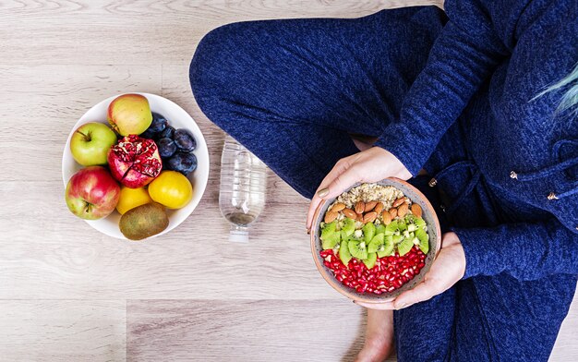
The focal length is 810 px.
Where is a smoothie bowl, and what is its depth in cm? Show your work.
Location: (376, 240)
Opposite edges: (317, 265), (435, 213)
Size in the image = sqrt((435 - 317)**2 + (265 - 213)**2) = 129 px
Real size ~ 16.5 cm
Distance = focal length * real size / size in the image = 810 * 16.5 / 129 = 103.6 cm
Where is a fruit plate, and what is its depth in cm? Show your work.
Location: (176, 123)
Opposite edges: (62, 162), (208, 158)
Size in the image = sqrt((208 - 62)**2 + (162 - 158)**2) = 146 px
Real size ~ 21.6 cm
Distance = focal length * real size / size in the image = 810 * 21.6 / 146 = 119.8 cm
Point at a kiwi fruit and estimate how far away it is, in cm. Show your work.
Location: (143, 222)
Opposite edges: (120, 229), (166, 214)
Size in the image = sqrt((166 - 120)**2 + (229 - 214)**2) = 48 px
Real size ~ 6.9 cm
Distance = focal length * real size / size in the image = 810 * 6.9 / 48 = 116.4 cm
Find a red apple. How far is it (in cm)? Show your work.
Location: (92, 193)
Opposite edges: (71, 211), (112, 176)
Size in the image = sqrt((112 - 71)**2 + (211 - 176)**2) = 54 px
Real size ~ 7.6 cm
Distance = focal length * real size / size in the image = 810 * 7.6 / 54 = 114.0 cm
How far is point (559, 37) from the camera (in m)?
0.86
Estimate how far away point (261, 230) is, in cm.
127.4
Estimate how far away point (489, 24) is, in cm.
96.0
